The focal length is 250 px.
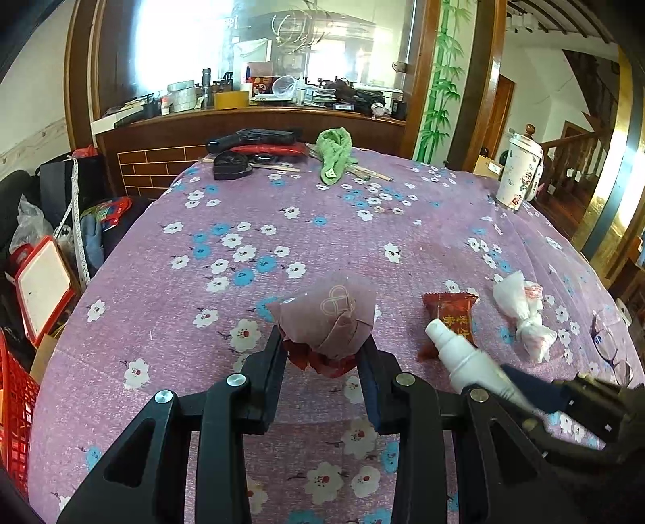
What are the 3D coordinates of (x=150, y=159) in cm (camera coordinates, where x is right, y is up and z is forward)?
(-62.2, 39.8, 68.3)

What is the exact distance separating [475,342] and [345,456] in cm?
15.3

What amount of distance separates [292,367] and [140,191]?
1.020 metres

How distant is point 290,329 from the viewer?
9.3cm

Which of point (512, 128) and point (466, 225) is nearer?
point (466, 225)

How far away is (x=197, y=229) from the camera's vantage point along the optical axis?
0.264m

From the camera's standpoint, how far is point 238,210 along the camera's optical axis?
30.2 cm

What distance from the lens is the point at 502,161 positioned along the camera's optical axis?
3.269 metres

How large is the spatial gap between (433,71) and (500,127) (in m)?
4.409

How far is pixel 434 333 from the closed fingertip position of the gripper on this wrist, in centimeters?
8.2

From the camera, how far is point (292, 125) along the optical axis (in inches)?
24.47

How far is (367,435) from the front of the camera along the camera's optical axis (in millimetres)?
128

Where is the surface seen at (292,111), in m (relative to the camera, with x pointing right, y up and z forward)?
(-0.082, 0.440, 0.590)

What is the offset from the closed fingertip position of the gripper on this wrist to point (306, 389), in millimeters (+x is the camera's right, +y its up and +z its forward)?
(-10, -45, 19)

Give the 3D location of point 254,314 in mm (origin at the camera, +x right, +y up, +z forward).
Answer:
(-53, -37, 189)

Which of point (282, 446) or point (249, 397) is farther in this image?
point (282, 446)

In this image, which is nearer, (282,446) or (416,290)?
(282,446)

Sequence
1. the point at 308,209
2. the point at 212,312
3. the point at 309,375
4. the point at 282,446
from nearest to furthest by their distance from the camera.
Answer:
the point at 282,446 → the point at 309,375 → the point at 212,312 → the point at 308,209

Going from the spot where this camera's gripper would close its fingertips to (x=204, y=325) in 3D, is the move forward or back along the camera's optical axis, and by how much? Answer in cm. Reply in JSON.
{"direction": "forward", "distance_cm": 4.4}

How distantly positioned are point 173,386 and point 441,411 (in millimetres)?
160

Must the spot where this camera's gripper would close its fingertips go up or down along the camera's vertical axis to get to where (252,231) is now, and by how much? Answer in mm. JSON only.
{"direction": "up", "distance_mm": 76}

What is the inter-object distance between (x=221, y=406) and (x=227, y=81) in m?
0.902

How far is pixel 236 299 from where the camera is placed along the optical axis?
0.649ft

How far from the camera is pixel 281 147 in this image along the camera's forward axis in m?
0.419

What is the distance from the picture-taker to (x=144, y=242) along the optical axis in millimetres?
234

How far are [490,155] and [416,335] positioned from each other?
5.135 metres

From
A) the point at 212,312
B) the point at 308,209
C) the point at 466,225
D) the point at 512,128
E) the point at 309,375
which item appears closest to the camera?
the point at 309,375
